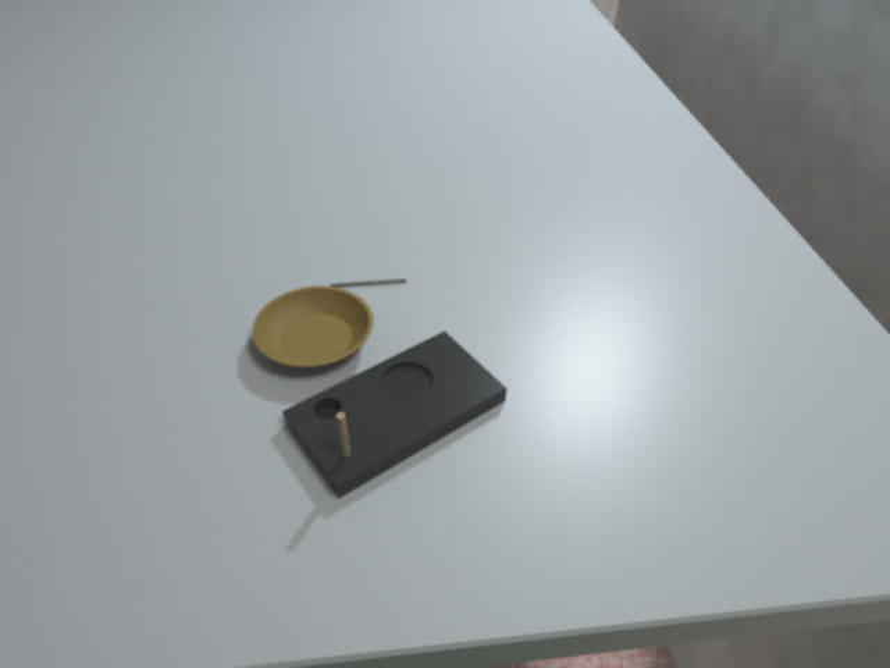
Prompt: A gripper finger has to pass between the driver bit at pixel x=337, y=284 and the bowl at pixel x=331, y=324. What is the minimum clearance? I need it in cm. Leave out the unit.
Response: 2.3

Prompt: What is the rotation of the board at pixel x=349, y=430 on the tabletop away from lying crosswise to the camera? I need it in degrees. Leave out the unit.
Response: 37

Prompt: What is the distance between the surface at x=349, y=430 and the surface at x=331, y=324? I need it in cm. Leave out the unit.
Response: 10.0

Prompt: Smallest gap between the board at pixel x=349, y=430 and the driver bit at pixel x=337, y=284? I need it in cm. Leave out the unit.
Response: 7.0

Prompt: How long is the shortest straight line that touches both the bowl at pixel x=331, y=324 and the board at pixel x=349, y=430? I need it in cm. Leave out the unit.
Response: 1.3

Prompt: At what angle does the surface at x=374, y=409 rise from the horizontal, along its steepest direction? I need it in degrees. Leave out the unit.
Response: 0

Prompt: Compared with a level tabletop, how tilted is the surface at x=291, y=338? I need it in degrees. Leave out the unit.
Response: 0

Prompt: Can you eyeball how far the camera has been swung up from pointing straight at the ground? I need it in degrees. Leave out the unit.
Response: 47

